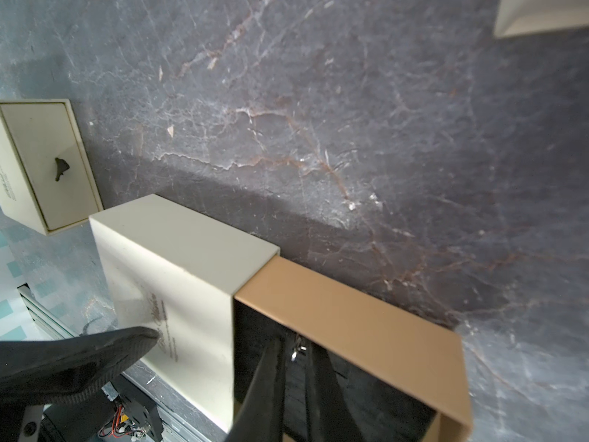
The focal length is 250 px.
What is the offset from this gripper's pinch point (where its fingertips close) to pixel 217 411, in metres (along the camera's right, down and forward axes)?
(-0.039, 0.044, 0.033)

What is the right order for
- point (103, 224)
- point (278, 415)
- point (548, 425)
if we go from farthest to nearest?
1. point (103, 224)
2. point (548, 425)
3. point (278, 415)

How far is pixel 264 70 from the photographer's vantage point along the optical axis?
92 millimetres

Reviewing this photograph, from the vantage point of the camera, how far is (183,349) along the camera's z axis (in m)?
0.12

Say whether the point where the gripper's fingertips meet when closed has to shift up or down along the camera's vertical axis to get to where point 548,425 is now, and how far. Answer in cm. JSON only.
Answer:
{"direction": "down", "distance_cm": 1.8}

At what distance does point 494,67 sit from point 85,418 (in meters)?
0.46

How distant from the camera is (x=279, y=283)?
0.324 feet

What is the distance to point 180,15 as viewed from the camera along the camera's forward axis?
0.10m

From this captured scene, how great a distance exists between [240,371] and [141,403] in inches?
10.55

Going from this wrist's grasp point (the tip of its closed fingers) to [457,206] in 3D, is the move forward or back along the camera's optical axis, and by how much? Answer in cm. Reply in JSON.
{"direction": "back", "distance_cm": 1.8}

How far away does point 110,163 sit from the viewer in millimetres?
162

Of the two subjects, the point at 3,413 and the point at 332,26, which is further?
the point at 3,413

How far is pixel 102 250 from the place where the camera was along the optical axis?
12.8 centimetres

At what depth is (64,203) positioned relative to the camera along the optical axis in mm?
166

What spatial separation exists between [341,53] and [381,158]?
34 millimetres

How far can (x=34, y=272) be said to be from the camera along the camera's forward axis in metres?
0.36

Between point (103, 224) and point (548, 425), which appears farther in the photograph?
point (103, 224)

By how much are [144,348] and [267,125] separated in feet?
0.41

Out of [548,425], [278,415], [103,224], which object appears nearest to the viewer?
[278,415]

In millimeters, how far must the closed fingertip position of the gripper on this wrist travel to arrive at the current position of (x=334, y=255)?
40

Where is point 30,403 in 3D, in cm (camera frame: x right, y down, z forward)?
(-13.1, 8.4, 12.3)

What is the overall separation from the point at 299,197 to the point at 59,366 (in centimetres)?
12.8

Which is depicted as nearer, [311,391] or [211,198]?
[311,391]

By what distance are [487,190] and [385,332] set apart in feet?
0.17

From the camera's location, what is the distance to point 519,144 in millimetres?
67

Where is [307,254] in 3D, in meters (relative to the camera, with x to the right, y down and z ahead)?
(0.006, 0.014, 0.112)

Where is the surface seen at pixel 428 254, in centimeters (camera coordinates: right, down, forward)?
(4.7, 1.1, 8.8)
